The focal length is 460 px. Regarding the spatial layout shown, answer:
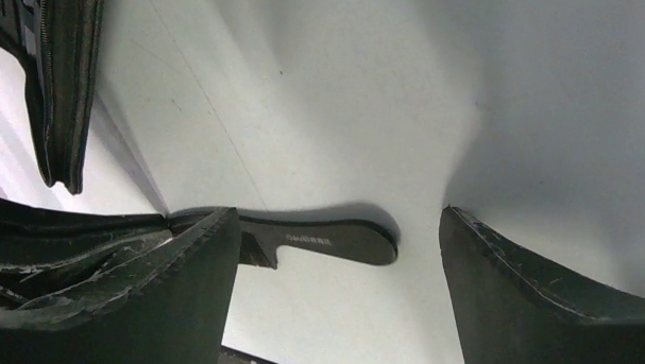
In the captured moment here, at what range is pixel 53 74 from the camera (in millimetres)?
195

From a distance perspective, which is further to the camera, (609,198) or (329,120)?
(329,120)

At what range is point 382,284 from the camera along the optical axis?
0.194 meters

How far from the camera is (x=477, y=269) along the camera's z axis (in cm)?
10.6

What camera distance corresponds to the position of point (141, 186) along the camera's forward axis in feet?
1.052

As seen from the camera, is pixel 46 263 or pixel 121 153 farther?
pixel 121 153

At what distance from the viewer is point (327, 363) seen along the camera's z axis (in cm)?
27.0

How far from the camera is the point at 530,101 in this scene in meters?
0.112

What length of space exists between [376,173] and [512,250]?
0.069 metres

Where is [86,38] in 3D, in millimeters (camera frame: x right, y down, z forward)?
(-86, -53, 168)

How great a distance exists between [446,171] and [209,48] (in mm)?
110

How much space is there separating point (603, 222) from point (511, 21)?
57mm

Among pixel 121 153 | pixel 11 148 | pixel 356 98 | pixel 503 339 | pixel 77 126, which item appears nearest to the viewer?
pixel 503 339

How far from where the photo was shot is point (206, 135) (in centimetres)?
22.7

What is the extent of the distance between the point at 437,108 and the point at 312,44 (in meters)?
0.048

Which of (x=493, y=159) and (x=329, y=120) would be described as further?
(x=329, y=120)

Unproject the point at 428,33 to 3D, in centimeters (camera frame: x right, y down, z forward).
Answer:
(2.9, -4.0, 12.0)

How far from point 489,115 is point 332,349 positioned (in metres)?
0.179

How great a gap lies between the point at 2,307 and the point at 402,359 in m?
0.191

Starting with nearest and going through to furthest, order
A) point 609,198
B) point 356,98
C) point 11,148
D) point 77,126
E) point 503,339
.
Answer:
point 503,339, point 609,198, point 356,98, point 77,126, point 11,148

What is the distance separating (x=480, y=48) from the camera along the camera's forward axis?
11.3 cm

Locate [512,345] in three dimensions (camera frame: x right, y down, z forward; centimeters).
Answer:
(3.6, 3.1, 8.5)

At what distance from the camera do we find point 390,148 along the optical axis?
0.496ft
